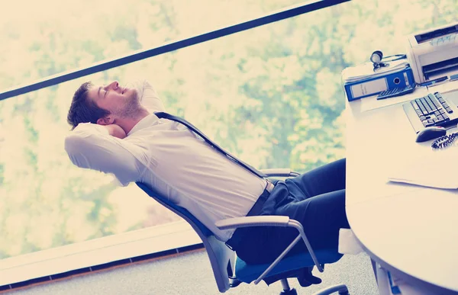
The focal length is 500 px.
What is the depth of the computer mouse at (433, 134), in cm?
156.7
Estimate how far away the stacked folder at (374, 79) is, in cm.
231.4
